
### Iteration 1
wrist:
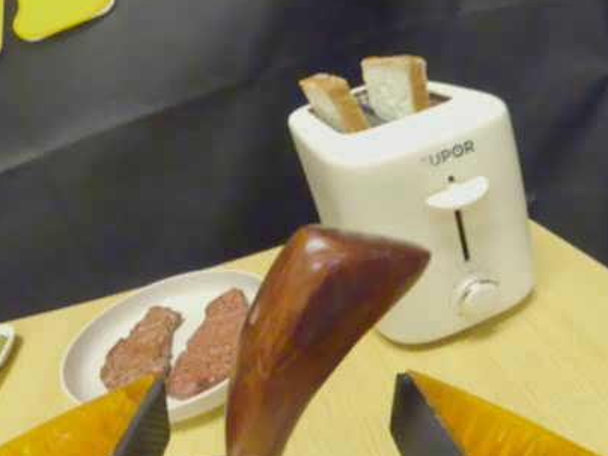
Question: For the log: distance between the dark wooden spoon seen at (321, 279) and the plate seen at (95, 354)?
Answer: About 15.5 in

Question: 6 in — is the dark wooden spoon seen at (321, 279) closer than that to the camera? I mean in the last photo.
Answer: Yes

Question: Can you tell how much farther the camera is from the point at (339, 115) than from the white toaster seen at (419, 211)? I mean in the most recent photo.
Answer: About 1.8 in


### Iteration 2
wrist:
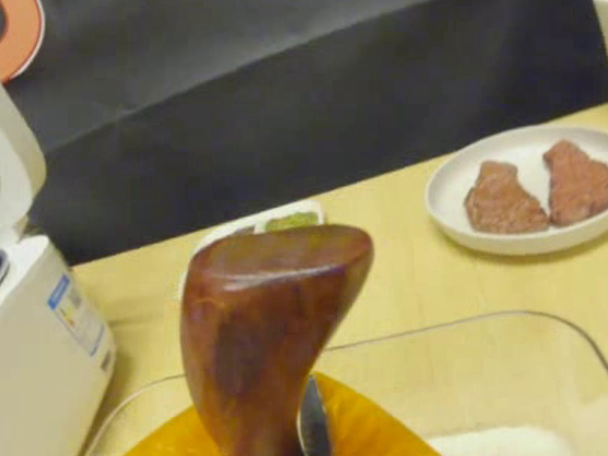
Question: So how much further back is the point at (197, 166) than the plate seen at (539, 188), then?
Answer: About 11.1 in

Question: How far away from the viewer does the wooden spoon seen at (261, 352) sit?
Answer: About 3.3 in

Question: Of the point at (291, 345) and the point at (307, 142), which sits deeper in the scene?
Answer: The point at (307, 142)

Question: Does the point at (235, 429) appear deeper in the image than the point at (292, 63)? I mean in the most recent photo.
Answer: No

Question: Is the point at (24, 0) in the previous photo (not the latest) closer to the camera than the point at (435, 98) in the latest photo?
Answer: Yes

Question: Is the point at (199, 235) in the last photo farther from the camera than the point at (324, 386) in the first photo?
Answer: Yes

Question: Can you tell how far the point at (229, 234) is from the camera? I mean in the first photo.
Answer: About 27.3 in

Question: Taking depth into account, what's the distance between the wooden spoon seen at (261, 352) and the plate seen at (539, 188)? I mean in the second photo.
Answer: About 17.6 in

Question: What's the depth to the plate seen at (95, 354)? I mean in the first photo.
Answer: About 16.2 in

